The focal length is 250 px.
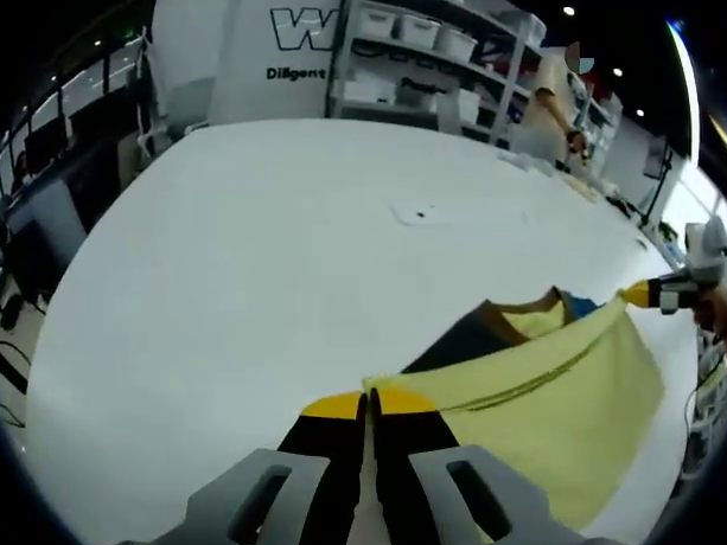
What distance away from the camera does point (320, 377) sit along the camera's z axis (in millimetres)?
144

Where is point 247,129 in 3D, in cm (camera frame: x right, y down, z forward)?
(-31.1, -38.2, 54.3)

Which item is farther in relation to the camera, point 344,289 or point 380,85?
point 380,85

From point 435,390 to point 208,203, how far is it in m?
0.316

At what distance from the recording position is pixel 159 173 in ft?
1.089

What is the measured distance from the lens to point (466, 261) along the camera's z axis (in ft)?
0.813

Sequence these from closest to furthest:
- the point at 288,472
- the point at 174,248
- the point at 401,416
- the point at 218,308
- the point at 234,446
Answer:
the point at 288,472 < the point at 401,416 < the point at 234,446 < the point at 218,308 < the point at 174,248

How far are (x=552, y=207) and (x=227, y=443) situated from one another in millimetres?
686

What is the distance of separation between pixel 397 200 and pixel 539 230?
25.2 cm

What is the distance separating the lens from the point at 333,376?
0.146 meters

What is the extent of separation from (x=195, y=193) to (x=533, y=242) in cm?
49.0

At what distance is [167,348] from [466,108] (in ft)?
8.152

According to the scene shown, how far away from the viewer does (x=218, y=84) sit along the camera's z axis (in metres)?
1.469

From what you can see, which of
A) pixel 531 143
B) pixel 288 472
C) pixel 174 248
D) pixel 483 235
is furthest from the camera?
pixel 531 143

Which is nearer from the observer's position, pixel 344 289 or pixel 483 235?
pixel 344 289

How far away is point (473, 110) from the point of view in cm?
179.4

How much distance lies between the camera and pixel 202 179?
314mm

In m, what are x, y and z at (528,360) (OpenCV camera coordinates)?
(0.113, 0.060, 0.138)

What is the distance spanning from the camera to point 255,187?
11.98 inches

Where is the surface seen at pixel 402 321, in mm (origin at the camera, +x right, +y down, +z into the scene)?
(29, 36, 183)

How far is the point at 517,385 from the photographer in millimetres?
129

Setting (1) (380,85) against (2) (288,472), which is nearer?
(2) (288,472)

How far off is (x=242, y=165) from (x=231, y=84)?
2.104m
